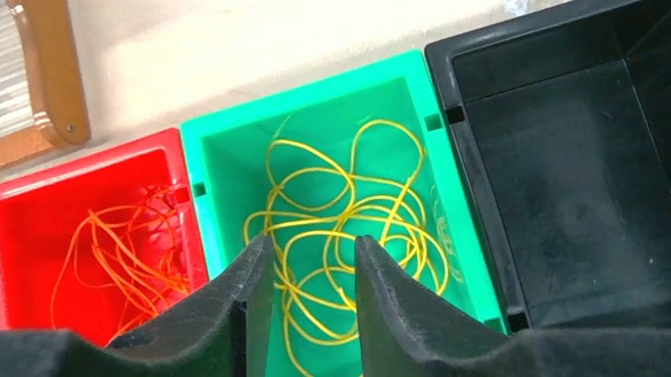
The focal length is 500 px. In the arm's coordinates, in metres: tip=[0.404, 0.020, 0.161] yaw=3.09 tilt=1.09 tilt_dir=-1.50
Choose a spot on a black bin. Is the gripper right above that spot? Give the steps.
Black bin: pixel (629, 160)
Going straight down, the gripper lands at: (374, 263)
Error right in the image ~ 0.139 m
Error up in the image ~ 0.053 m
Image right, in the arm's axes = (cos(yaw), sin(yaw)) = (cos(3.09), sin(3.09)) = (-0.999, 0.052)
Image up, in the arm's axes = (-sin(yaw), cos(yaw)) = (-0.052, -0.999)
Move = error right * image right + error up * image up = 0.139 * (-0.999, 0.052) + 0.053 * (-0.052, -0.999) = (-0.142, -0.046) m
Goal = tip + move = (0.404, 0.020) + (-0.142, -0.046) = (0.262, -0.026) m
Length of the move = sqrt((-0.142)**2 + (-0.046)**2) = 0.149 m
Lined up (within 0.02 m)? 0.149 >= 0.02, so no
